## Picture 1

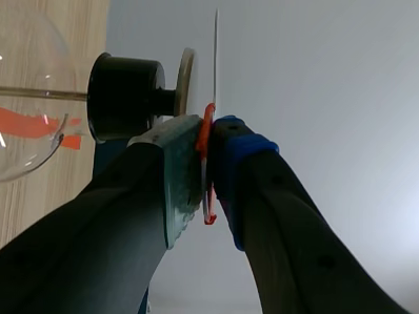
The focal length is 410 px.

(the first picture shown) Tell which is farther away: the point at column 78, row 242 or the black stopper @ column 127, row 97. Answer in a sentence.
Of the point at column 78, row 242 and the black stopper @ column 127, row 97, the one farther from the camera is the black stopper @ column 127, row 97.
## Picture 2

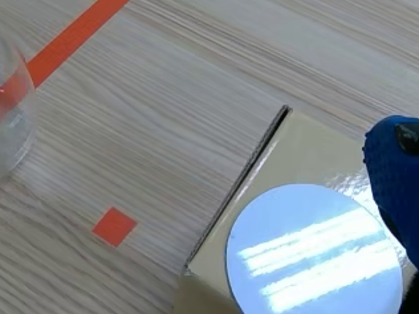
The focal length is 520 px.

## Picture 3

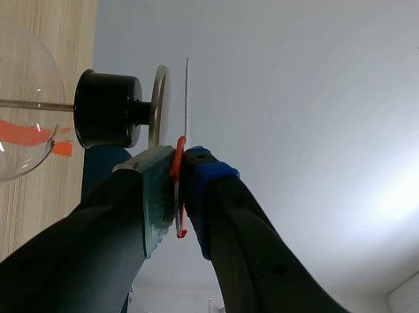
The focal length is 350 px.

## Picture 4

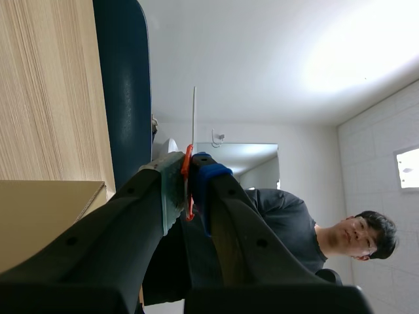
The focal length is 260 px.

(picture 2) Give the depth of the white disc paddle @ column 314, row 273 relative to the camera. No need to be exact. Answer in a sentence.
The z-distance from the camera to the white disc paddle @ column 314, row 273 is 8 inches.
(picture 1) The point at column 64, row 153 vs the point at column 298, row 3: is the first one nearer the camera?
yes
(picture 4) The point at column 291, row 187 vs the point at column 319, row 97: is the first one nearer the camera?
no
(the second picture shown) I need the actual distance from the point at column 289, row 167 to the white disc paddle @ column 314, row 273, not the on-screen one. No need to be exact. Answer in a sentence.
Between the point at column 289, row 167 and the white disc paddle @ column 314, row 273, the distance is 2 inches.
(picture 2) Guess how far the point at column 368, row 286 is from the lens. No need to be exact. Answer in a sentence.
The depth of the point at column 368, row 286 is 8 inches.
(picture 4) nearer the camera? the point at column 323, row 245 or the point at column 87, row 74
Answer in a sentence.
Looking at the point at column 323, row 245 and the point at column 87, row 74, what sits nearer the lens is the point at column 87, row 74.
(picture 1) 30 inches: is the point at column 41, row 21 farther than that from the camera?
no
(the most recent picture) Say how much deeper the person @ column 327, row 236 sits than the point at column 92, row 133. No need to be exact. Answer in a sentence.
How much farther the person @ column 327, row 236 is than the point at column 92, row 133 from the camera: 22 inches.
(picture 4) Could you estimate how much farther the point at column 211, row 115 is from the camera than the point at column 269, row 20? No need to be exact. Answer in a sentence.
Taking the point at column 269, row 20 as the reference, the point at column 211, row 115 is farther away by 53 inches.
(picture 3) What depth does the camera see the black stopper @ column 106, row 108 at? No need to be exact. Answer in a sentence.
The black stopper @ column 106, row 108 lies at roughly 6 inches from the camera.
